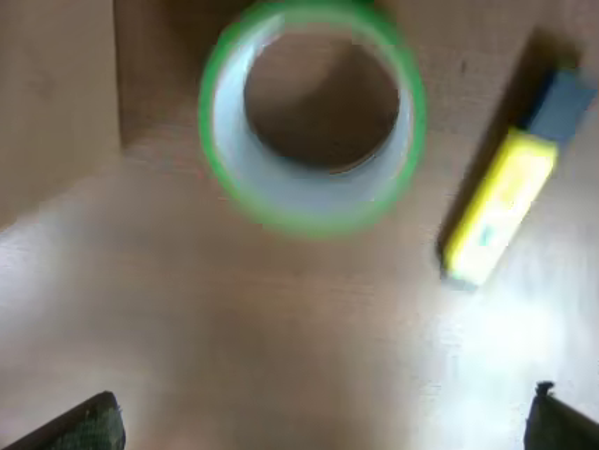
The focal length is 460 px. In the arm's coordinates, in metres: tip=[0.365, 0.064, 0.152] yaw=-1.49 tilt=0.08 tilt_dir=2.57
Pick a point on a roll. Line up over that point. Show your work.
Roll: at (309, 203)
Going straight down, the gripper lands at: (342, 172)
Offset right in the picture ~ -0.016 m
Offset up in the picture ~ -0.007 m
Picture right, in the arm's axes = (cos(yaw), sin(yaw)) = (cos(-1.49), sin(-1.49)) = (0.081, -0.997)
Picture up, in the arm's axes = (-sin(yaw), cos(yaw)) = (0.997, 0.081)
Move = offset right * picture right + offset up * picture up = -0.016 * (0.081, -0.997) + (-0.007) * (0.997, 0.081) = (-0.008, 0.015) m
New position = tip + move = (0.365, 0.064) + (-0.008, 0.015) = (0.357, 0.079) m
Distance to move = sqrt((-0.008)**2 + 0.015**2) = 0.017 m
Lined up before moving (within 0.02 m)? 0.017 < 0.02, so yes
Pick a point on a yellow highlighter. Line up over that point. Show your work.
Yellow highlighter: at (522, 165)
Going straight down, the gripper lands at: (342, 172)
Offset right in the picture ~ 0.085 m
Offset up in the picture ~ 0.010 m
Picture right, in the arm's axes = (cos(yaw), sin(yaw)) = (cos(-1.49), sin(-1.49)) = (0.081, -0.997)
Picture up, in the arm's axes = (-sin(yaw), cos(yaw)) = (0.997, 0.081)
Move = offset right * picture right + offset up * picture up = 0.085 * (0.081, -0.997) + 0.010 * (0.997, 0.081) = (0.017, -0.084) m
New position = tip + move = (0.365, 0.064) + (0.017, -0.084) = (0.382, -0.020) m
Distance to move = sqrt(0.017**2 + (-0.084)**2) = 0.086 m
Lined up before moving (within 0.02 m)? 0.086 >= 0.02, so no
